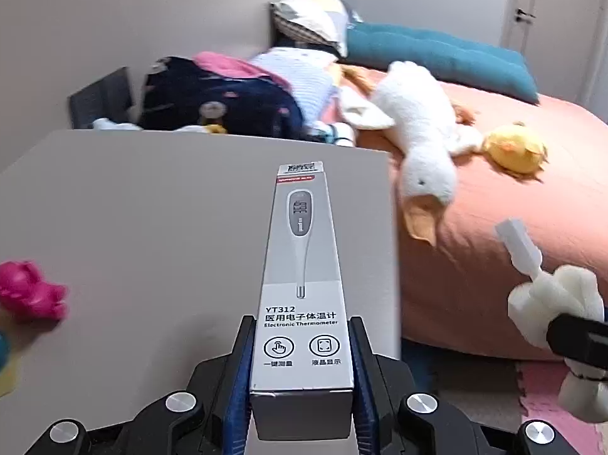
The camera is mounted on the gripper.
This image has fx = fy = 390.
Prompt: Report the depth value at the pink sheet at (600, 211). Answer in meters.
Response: Approximately 0.95 m.

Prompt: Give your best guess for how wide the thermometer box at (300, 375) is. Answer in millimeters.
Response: It measures about 25 mm.

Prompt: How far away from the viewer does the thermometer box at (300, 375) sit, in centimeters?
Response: Depth: 9 cm.

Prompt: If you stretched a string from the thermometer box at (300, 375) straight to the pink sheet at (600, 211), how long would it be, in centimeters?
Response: It's about 126 cm.

